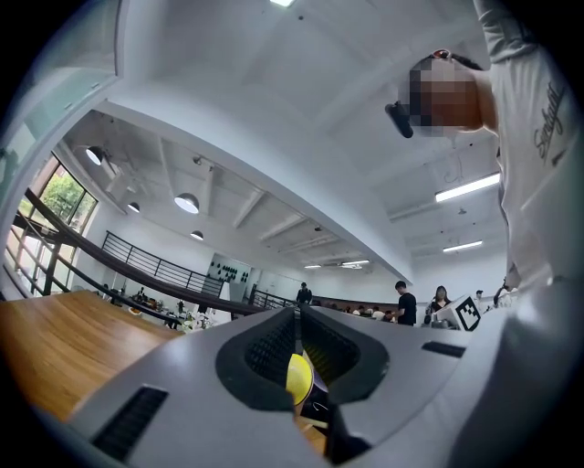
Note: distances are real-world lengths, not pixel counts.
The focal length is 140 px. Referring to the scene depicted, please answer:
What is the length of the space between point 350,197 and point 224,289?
5590 mm

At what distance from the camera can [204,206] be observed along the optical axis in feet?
16.610

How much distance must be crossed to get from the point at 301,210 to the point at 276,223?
3914 millimetres

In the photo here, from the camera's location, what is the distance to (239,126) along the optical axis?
1.240 meters

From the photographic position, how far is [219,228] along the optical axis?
6046 millimetres

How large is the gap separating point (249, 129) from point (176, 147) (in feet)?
10.002

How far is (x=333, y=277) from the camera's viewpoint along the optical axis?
6672mm

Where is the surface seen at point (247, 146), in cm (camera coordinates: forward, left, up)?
(123.9, 46.9, 91.7)

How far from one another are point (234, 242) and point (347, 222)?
5.785m

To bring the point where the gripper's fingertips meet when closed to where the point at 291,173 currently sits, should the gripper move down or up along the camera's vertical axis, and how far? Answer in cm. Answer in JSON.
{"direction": "up", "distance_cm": 77.6}

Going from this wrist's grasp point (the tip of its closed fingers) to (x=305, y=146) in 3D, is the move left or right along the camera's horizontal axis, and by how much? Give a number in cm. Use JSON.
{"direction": "right", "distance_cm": 16.9}

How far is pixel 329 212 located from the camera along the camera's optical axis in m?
1.755

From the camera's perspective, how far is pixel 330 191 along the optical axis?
1.900 m

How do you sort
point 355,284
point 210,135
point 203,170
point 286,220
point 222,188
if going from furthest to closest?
point 355,284
point 286,220
point 222,188
point 203,170
point 210,135

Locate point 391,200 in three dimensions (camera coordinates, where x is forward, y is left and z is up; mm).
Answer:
(2962, -2443, 871)

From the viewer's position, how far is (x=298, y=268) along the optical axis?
7464mm

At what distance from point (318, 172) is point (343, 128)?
1047 millimetres

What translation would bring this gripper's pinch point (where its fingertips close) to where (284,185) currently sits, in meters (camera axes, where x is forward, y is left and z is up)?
(1.283, 0.102, 0.583)

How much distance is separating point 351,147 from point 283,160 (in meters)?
1.584

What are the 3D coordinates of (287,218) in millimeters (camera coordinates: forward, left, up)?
(5040, 195, 612)

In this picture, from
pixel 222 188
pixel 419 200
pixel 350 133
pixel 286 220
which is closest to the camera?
pixel 350 133

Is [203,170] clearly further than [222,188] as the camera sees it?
No

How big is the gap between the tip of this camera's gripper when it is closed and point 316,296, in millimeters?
7549

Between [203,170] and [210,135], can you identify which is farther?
[203,170]

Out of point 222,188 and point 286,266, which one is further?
point 286,266

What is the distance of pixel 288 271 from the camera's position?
23.382 feet

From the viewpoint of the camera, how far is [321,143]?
2093 millimetres
